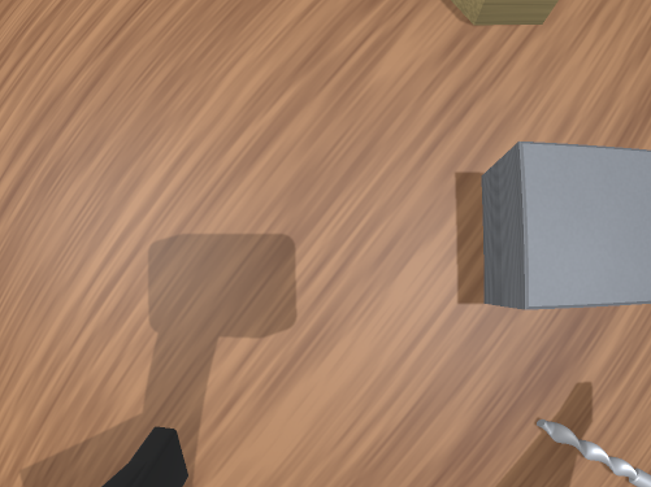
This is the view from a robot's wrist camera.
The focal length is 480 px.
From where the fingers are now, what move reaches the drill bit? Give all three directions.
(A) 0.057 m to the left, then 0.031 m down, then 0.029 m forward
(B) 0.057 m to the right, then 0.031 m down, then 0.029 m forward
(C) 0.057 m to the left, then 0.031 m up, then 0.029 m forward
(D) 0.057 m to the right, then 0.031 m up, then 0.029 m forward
(B)

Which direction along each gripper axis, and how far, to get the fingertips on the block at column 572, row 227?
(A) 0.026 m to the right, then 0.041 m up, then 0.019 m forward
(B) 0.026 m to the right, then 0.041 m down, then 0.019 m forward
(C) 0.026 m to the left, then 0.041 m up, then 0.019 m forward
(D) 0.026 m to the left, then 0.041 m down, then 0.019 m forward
(A)

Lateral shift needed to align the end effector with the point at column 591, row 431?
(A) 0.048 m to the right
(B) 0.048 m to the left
(A)

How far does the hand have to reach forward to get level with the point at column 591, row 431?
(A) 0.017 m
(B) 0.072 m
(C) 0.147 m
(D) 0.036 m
(D)

